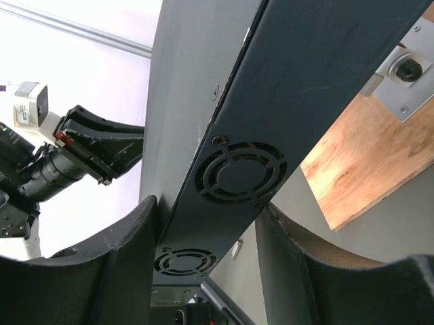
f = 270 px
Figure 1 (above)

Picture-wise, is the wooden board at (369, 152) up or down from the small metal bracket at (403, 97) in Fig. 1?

down

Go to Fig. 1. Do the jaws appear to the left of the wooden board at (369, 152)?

yes

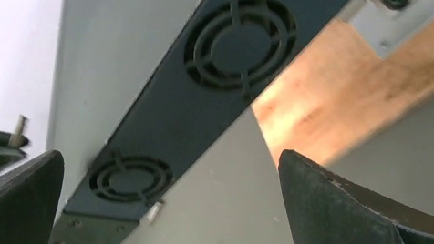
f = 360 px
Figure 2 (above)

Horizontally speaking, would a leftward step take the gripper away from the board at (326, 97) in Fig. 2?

yes

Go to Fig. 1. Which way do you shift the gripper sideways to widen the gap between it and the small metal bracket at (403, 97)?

left

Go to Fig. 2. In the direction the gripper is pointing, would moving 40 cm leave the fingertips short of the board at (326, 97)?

no

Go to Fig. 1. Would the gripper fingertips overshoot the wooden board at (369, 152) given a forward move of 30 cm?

yes

